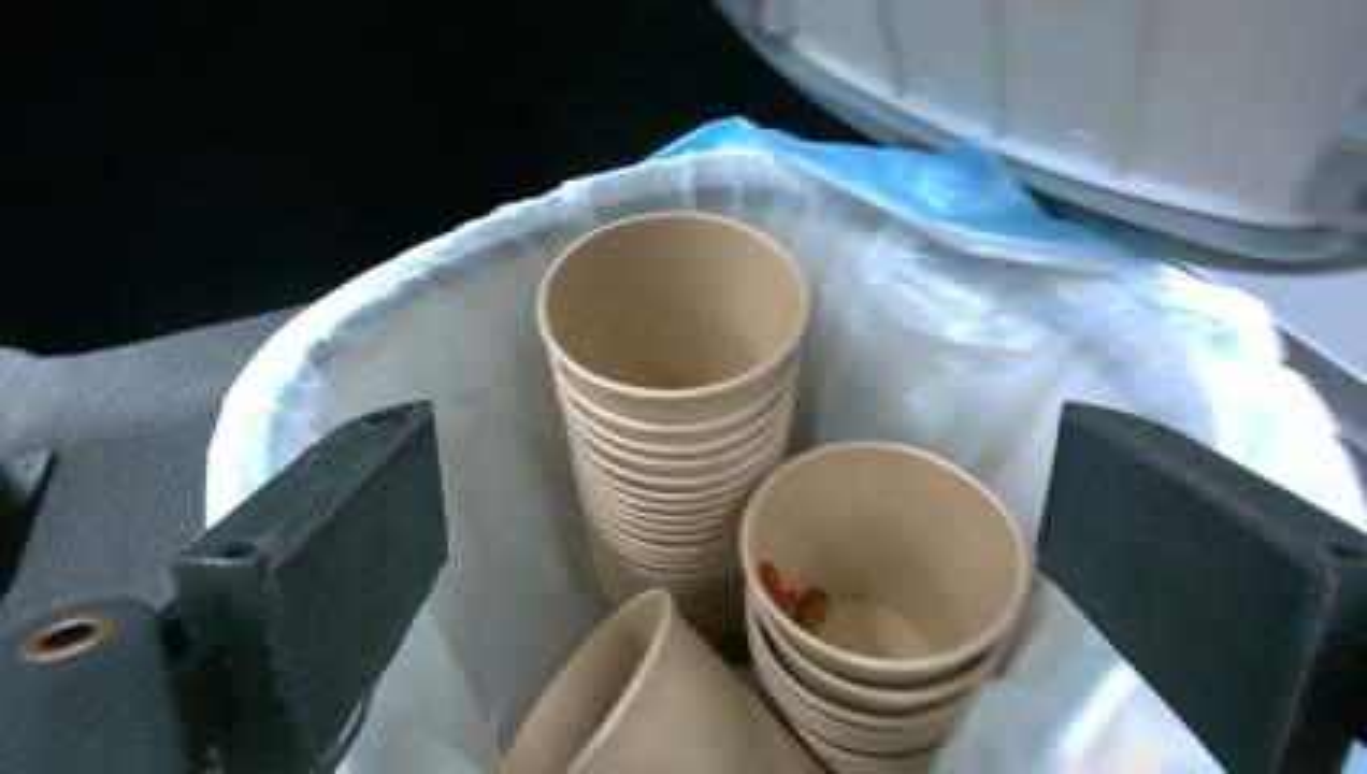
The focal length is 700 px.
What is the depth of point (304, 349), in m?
0.170
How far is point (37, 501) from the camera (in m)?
1.297
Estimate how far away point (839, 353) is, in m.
0.243
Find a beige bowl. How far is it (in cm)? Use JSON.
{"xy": [875, 524], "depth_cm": 23.0}
